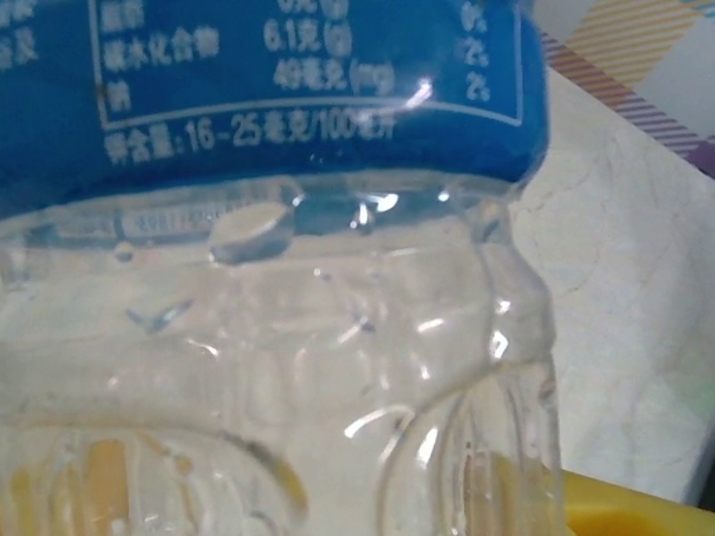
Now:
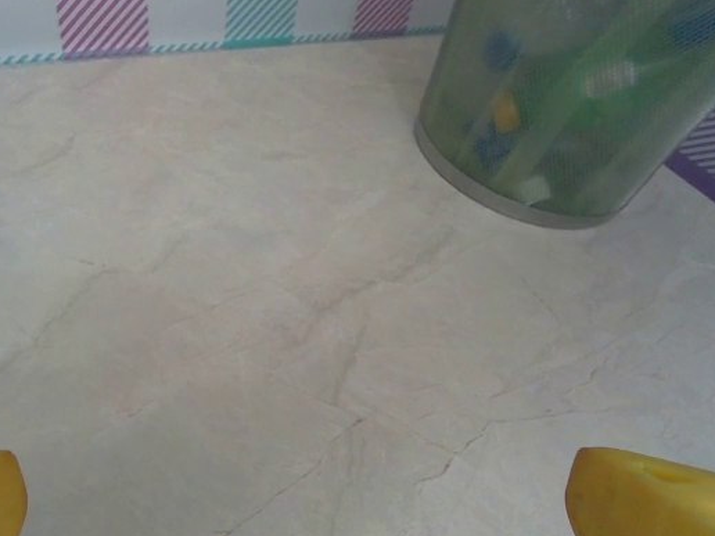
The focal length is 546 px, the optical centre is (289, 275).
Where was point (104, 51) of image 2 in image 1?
out of view
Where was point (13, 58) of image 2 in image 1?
out of view
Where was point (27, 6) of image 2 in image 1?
out of view
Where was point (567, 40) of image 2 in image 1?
out of view
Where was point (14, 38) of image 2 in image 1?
out of view
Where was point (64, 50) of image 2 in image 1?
out of view
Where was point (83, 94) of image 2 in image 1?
out of view
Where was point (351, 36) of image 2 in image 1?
out of view
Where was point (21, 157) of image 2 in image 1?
out of view
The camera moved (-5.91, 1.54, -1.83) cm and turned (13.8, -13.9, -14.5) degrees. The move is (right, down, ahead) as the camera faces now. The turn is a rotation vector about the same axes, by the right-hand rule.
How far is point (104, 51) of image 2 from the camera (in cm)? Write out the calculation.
In image 1: out of view, so can't triangulate
Depth ~ 55.7 cm
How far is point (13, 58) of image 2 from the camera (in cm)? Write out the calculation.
In image 1: out of view, so can't triangulate
Depth ~ 52.1 cm
